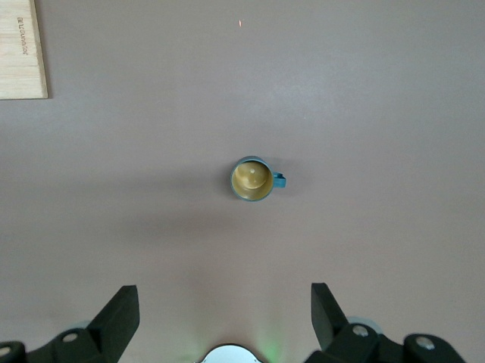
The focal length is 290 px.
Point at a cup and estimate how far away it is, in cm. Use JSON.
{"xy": [253, 179], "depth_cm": 64.1}
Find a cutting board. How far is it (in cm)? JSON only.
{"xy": [23, 75], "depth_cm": 61.5}
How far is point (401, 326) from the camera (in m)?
0.70
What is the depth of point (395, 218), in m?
0.65
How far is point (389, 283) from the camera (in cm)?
68.3
